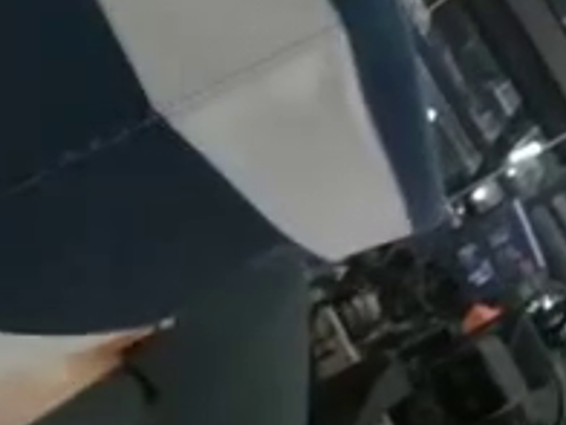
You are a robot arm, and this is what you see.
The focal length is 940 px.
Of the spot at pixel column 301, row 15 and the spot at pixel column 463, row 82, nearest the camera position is the spot at pixel column 301, row 15.
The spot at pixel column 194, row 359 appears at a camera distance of 78 millimeters.
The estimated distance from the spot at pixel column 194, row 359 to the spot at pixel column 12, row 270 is 130 millimeters.
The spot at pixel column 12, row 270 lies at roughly 199 millimeters from the camera.
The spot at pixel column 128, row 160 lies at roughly 171 millimeters from the camera.
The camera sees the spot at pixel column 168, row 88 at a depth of 162 millimeters.
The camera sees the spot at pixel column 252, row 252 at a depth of 220 millimeters.
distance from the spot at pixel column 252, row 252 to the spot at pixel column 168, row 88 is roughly 67 millimeters
